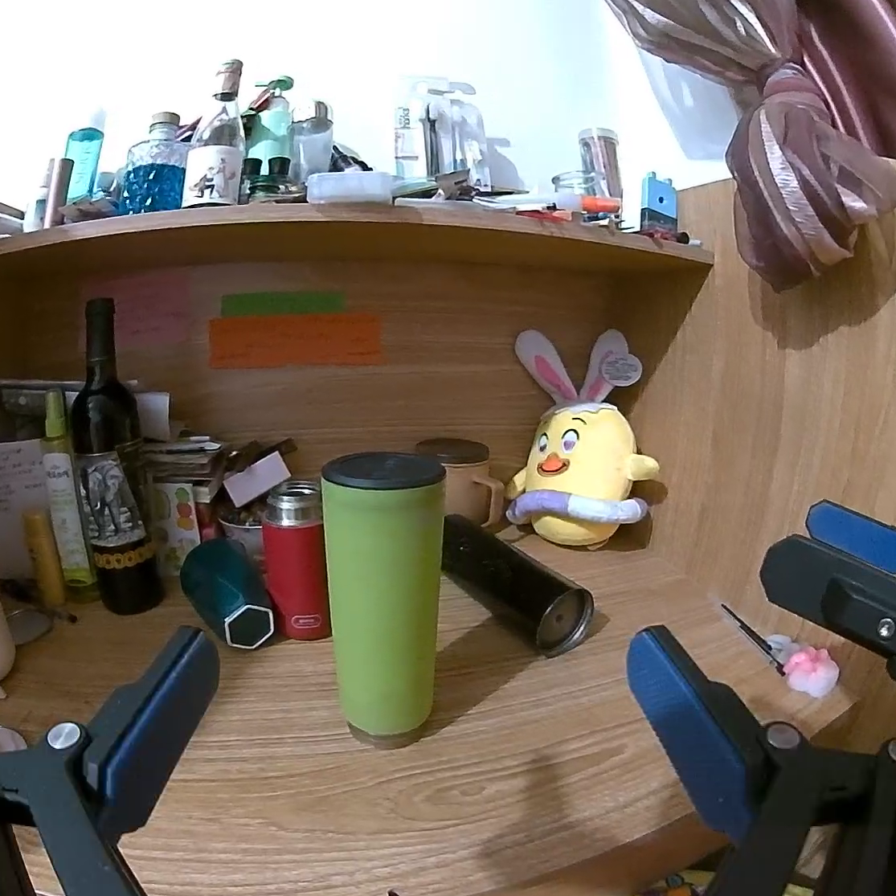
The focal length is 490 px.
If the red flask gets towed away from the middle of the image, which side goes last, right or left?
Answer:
right
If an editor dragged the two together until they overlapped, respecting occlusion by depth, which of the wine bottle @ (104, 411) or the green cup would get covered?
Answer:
the wine bottle
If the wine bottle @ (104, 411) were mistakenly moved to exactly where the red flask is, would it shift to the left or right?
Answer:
right
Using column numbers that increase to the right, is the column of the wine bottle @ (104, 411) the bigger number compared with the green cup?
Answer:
no
